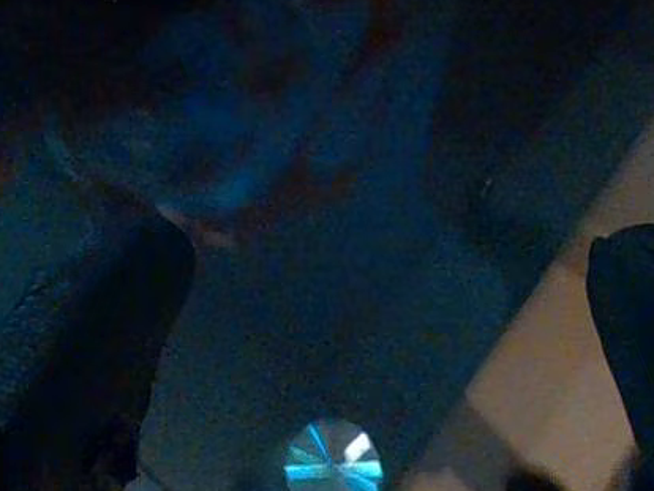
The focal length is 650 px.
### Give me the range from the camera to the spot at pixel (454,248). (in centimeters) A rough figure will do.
25 cm

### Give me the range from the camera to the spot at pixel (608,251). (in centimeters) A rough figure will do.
10 cm

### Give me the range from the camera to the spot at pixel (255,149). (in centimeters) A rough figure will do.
27 cm

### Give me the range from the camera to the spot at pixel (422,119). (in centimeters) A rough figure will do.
28 cm

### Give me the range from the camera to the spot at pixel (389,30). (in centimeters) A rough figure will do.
31 cm

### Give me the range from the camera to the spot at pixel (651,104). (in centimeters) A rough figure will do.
29 cm

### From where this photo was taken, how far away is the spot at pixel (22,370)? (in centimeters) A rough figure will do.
6 cm

